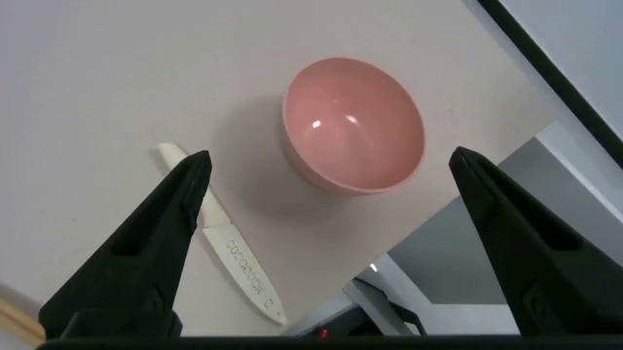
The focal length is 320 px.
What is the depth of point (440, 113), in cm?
46.9
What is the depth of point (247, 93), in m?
0.386
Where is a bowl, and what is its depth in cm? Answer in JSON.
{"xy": [352, 122], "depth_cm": 38.4}
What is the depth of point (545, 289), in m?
0.078
